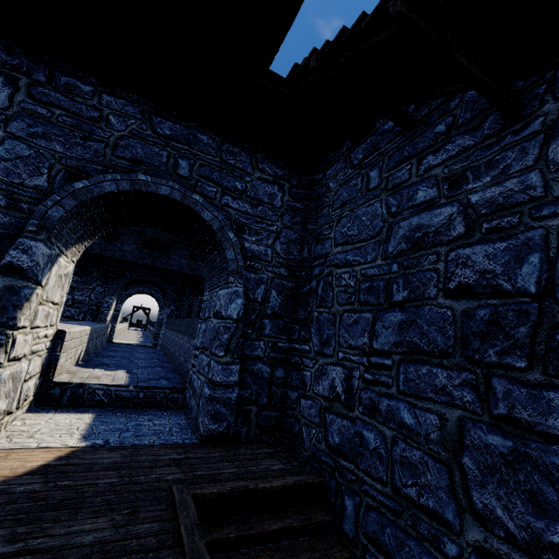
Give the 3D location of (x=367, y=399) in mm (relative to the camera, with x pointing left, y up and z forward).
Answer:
(-1180, -1614, 3756)

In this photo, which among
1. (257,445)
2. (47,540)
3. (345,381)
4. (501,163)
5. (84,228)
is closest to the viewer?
(47,540)

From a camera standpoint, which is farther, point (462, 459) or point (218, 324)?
point (218, 324)

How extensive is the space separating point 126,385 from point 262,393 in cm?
313

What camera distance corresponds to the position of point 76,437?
437 cm

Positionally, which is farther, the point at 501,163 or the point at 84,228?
the point at 84,228

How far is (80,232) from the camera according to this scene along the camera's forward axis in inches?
208

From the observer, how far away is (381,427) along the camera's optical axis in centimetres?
346

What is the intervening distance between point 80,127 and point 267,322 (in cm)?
468

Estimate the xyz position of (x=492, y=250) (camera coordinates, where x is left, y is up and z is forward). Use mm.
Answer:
(-2099, 289, 2758)

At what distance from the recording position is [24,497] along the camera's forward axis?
2830mm

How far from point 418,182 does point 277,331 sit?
362 cm

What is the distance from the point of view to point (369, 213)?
4543mm

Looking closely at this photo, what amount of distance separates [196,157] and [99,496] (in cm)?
530

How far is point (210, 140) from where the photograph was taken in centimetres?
560

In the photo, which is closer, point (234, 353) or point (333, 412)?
point (333, 412)

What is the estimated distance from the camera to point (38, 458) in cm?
358

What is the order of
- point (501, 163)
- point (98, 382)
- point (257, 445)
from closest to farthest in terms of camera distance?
point (501, 163) < point (257, 445) < point (98, 382)

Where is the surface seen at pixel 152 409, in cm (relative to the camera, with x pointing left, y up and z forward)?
(284, -289, 624)

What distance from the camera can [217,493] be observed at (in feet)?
10.9

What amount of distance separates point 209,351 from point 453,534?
4.20 metres

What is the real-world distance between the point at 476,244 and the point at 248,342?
157 inches

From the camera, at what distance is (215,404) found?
4.76 meters
